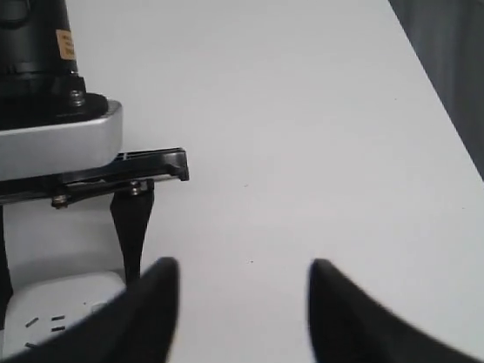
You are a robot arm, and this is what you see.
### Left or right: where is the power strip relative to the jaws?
left

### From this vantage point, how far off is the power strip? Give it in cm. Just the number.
26.4

